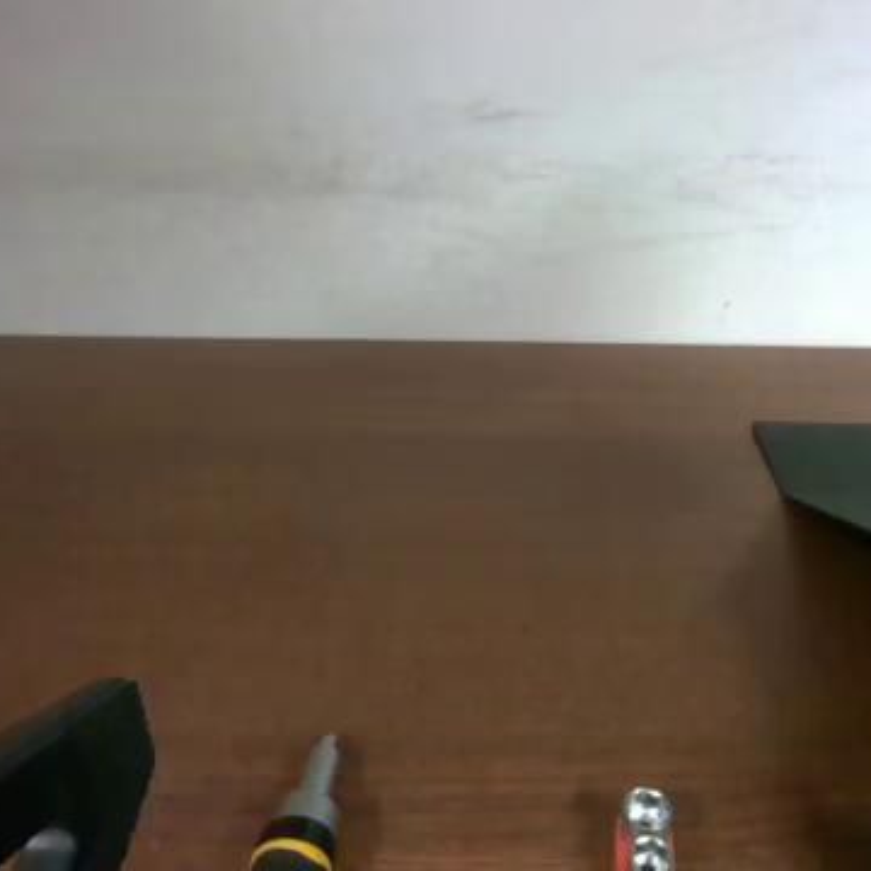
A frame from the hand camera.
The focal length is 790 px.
- Operator question: is the screwdriver on the right of the gripper?
- No
- With 25 cm more along my pointing direction, would I still be short of the screwdriver?
- No
- How far above or below the gripper's pointing line does the screwdriver sit in the in-hand camera?
- Down by 14.5 cm
